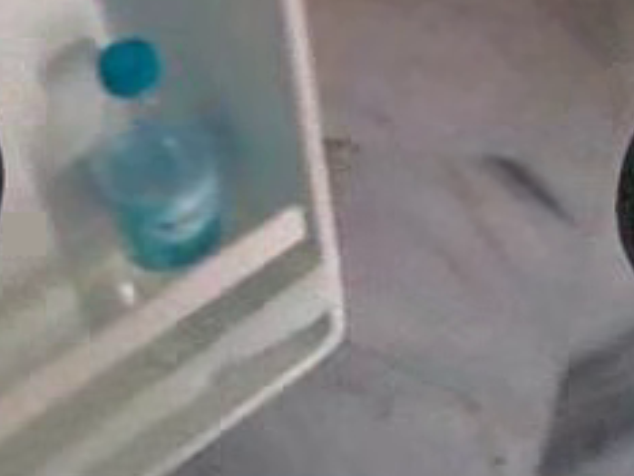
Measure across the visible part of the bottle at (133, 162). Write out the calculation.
True size ≈ 6.4 cm
Edge pixels: (95, 181), (203, 129)
Size in pixels = √((203 - 95)² + (181 - 129)²) = 120 px
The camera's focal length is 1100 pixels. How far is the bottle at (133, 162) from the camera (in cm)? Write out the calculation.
Distance from the camera = focal length × true size / size in pixels = 1100 × 6.4 / 120 = 58.7 cm
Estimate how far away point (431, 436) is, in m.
0.953
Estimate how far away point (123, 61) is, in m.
0.551
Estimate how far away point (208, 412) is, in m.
0.633
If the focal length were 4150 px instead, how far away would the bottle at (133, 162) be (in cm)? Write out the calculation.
Distance from the camera = focal length × true size / size in pixels = 4150 × 6.4 / 120 = 221.3 cm
